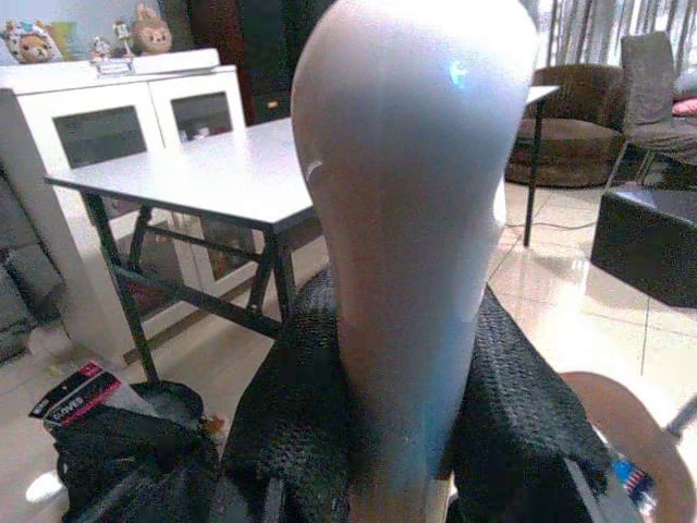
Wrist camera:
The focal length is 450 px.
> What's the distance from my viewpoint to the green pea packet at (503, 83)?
I can't spot any green pea packet.
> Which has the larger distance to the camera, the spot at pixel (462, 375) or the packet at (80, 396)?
The packet at (80, 396), by depth.
